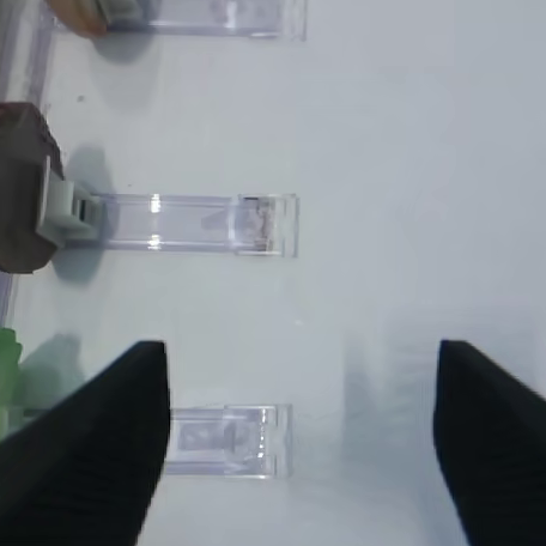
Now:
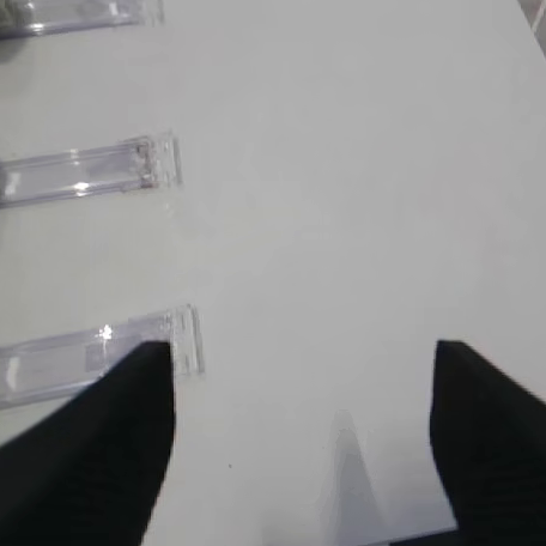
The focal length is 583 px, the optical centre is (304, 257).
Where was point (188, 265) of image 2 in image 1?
[290, 355]
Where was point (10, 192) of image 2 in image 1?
[122, 231]
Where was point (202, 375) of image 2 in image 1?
[289, 482]
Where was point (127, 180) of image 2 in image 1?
[241, 244]
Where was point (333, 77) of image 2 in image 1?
[480, 154]
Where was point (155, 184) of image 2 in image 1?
[268, 252]
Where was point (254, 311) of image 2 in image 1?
[349, 423]
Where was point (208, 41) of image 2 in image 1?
[350, 78]
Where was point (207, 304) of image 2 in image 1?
[303, 405]
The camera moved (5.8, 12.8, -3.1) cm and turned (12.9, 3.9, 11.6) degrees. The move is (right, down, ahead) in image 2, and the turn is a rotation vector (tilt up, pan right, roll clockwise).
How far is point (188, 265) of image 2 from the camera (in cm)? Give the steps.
In image 1: (290, 355)
Lens distortion: small
With the camera's turn undone = (290, 355) rotated by (-12.9, -3.9, -11.6) degrees = (283, 503)
Parallax in y = 503 - 265 = 238 px
Pixels from centre = 503 - 257 = 246 px
Depth = (focal length * move down - pixels from centre * move ahead) / parallax = (583 * 12.8 - 246 * (-3.1)) / 238 = (7462.4 - (-762.6)) / 238 = 8225 / 238 = 34.6 cm
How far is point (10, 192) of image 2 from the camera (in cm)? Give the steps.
In image 1: (122, 231)
Lens distortion: small
With the camera's turn undone = (122, 231) rotated by (-12.9, -3.9, -11.6) degrees = (85, 407)
Parallax in y = 407 - 192 = 215 px
Pixels from centre = 407 - 257 = 150 px
Depth = (focal length * move down - pixels from centre * move ahead) / parallax = (583 * 12.8 - 150 * (-3.1)) / 215 = (7462.4 - (-465)) / 215 = 7927.4 / 215 = 36.9 cm
